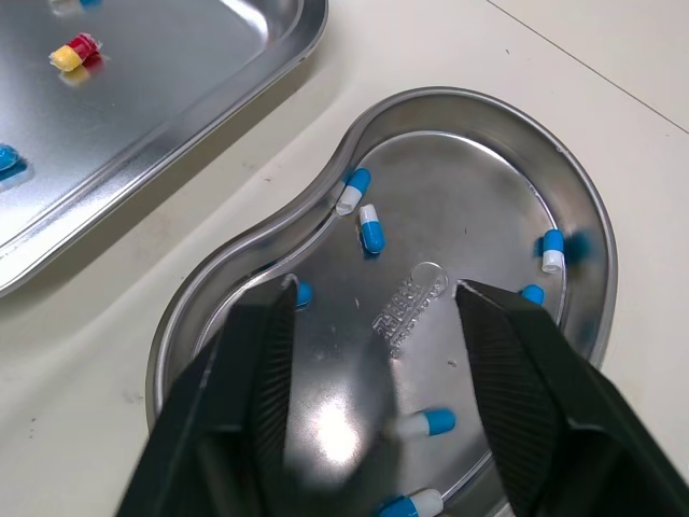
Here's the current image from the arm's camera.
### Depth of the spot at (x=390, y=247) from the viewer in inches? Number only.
6

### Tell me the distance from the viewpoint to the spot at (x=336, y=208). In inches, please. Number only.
7

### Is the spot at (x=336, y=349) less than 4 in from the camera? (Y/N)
N.

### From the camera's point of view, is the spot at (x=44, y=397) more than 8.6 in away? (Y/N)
N.

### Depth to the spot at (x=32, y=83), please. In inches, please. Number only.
7

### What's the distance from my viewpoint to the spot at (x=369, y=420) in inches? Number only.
5

